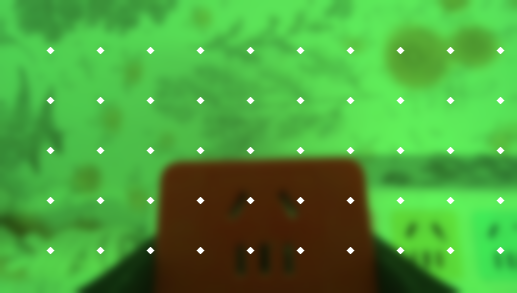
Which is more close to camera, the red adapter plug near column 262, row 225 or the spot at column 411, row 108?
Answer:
the red adapter plug near column 262, row 225
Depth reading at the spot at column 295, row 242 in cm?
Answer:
7.0 cm
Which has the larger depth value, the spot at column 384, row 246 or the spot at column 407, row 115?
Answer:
the spot at column 407, row 115
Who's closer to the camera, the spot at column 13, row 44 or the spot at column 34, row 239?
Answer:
the spot at column 34, row 239
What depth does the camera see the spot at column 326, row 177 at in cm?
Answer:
7.4 cm
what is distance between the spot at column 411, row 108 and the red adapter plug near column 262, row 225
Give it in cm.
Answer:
15.3 cm
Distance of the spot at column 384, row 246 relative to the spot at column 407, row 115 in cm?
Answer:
13.2 cm
